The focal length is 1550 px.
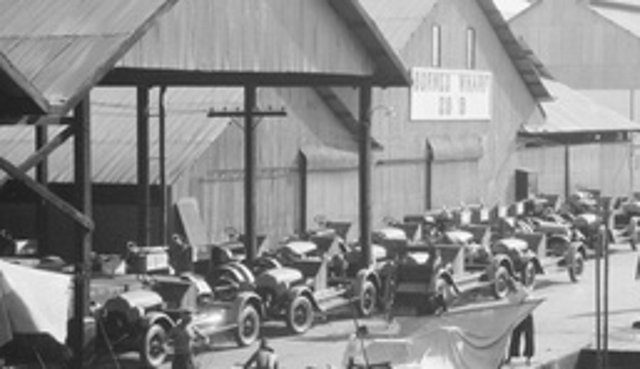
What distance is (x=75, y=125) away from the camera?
25.9 m

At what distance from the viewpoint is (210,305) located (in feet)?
96.4

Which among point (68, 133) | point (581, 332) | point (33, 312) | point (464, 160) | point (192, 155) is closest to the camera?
point (33, 312)

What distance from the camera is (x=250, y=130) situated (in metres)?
35.8

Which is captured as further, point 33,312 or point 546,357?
point 546,357

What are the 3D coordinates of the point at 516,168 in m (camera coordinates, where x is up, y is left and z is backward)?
(0.59, -7.12, -56.01)

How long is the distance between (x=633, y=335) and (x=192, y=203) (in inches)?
476

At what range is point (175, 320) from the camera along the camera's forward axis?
27.1 m

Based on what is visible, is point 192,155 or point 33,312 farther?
point 192,155

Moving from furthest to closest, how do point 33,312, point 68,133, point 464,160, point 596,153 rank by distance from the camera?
point 596,153, point 464,160, point 68,133, point 33,312

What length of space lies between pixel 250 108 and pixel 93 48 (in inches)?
423

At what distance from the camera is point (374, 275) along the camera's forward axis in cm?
3355

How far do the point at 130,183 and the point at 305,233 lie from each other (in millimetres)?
4973

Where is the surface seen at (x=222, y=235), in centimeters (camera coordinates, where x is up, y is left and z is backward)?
(-132, 251, -4025)

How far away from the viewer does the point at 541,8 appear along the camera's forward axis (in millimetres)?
75092

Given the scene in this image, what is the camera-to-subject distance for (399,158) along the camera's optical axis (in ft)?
159

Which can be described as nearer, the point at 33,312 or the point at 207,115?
the point at 33,312

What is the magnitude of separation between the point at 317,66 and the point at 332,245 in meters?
5.80

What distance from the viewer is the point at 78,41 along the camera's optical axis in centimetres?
2527

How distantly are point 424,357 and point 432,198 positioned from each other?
966 inches

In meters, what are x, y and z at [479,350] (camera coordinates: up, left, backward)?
(-2.85, -2.75, -26.77)

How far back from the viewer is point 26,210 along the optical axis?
41113 mm

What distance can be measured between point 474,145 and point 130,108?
14256 mm
